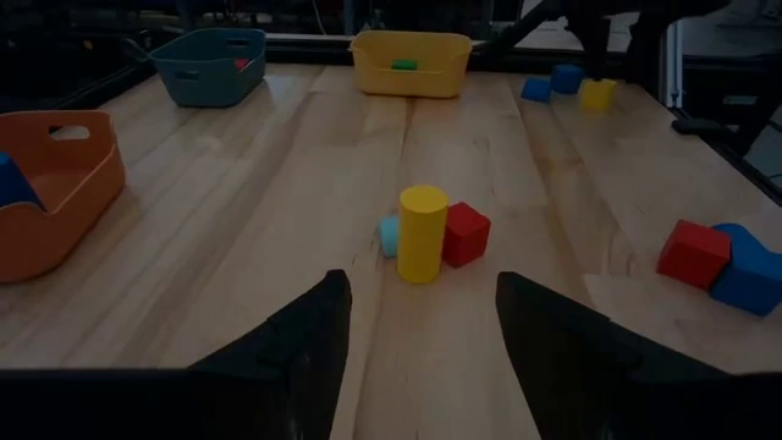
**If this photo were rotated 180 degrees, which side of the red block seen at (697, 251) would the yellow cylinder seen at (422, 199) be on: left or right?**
Right

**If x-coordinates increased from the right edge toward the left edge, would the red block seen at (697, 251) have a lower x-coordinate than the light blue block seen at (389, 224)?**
Yes

